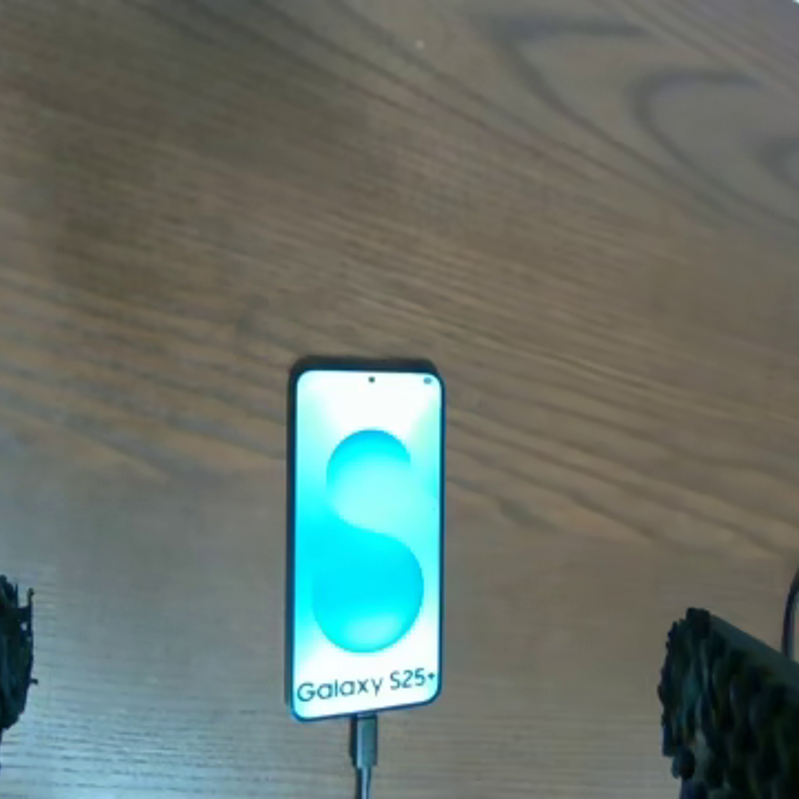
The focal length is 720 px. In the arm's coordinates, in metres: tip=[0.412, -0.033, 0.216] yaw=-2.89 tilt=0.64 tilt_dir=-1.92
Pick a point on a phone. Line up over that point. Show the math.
Phone: at (367, 402)
Going straight down, the gripper lands at: (135, 509)
Error right in the picture: about 0.101 m
Error up in the picture: about 0.047 m
Picture right, in the arm's axes = (cos(yaw), sin(yaw)) = (cos(-2.89), sin(-2.89)) = (-0.969, -0.249)
Picture up, in the arm's axes = (-sin(yaw), cos(yaw)) = (0.249, -0.969)
Move = error right * picture right + error up * picture up = 0.101 * (-0.969, -0.249) + 0.047 * (0.249, -0.969) = (-0.086, -0.071) m
Goal = tip + move = (0.412, -0.033) + (-0.086, -0.071) = (0.326, -0.104) m
Distance to move = sqrt((-0.086)^2 + (-0.071)^2) = 0.112 m
Already lined up (within 0.02 m)? 0.112 >= 0.02, so no
